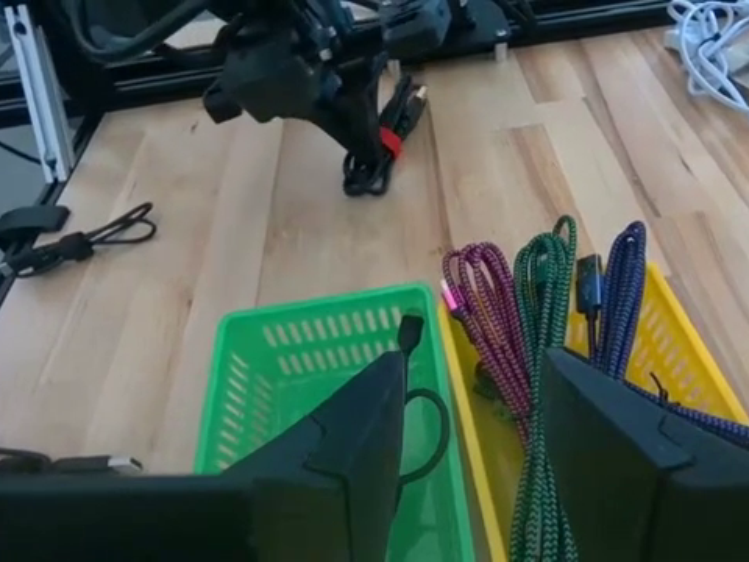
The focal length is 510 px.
1. Tell me the sideways distance I'd have to cover to line up with the green basket at 295,345. Roughly is fine.
Left by 8 cm
2. How much lateral travel brings the tool tip in line with the yellow basket at 673,356? Roughly is fine.
Right by 10 cm
3. In the direction the fingers point, how far is the green basket at 295,345 ahead of the jaws? Roughly is fine.
15 cm
4. How far should the end effector advance along its axis to be level with the yellow basket at 673,356? Roughly is fine.
11 cm
